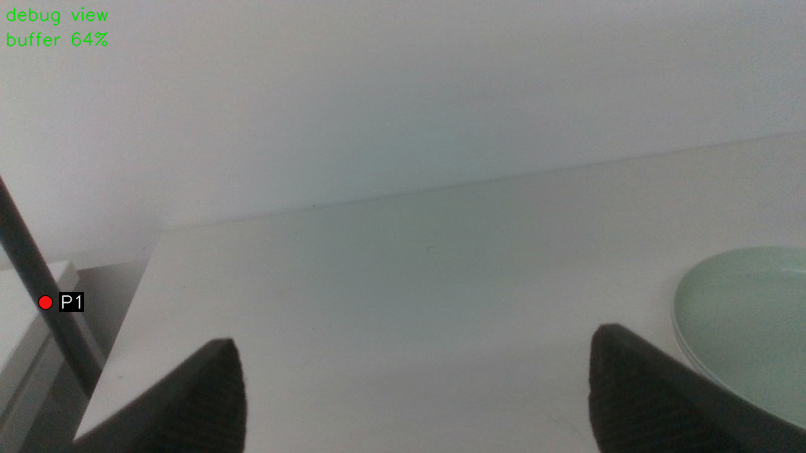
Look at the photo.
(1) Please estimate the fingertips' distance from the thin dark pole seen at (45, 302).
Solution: 38.5 cm, roughly.
